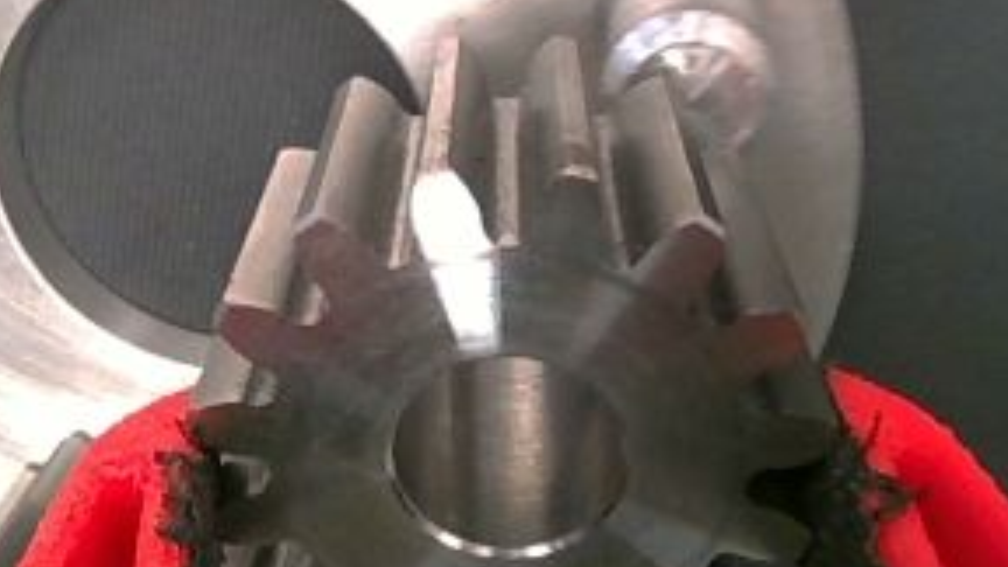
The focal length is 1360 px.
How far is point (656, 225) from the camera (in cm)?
8.2
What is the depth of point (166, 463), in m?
0.08
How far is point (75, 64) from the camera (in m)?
0.15
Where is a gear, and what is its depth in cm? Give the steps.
Position in the image: (502, 414)
Edges: (225, 346), (812, 374)
Size in pixels = sqrt((812 - 225)**2 + (374 - 346)**2) = 588 px
Actual size ~ 3.7 cm
Distance from the camera = focal length * actual size / size in pixels = 1360 * 3.7 / 588 = 8.6 cm
